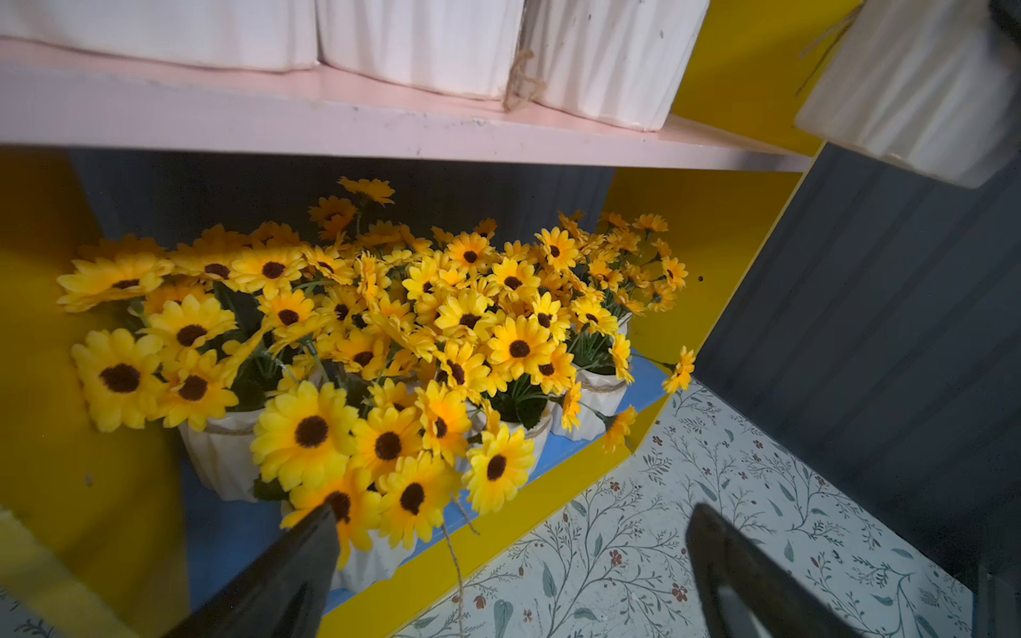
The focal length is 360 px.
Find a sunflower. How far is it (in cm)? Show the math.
Position in the image: (115, 362)
Edge pixels: (114, 330), (124, 423)
Size in pixels = √((124 − 114)² + (423 − 330)²) = 94 px
Physical size ≈ 3.5 cm
Distance = focal length × physical size ÷ size in pixels = 360 × 3.5 ÷ 94 = 13.4 cm
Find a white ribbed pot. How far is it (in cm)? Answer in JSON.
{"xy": [228, 34], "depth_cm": 8.5}
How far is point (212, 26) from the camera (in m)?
0.08
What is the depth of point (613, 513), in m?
0.46
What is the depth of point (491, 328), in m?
0.21
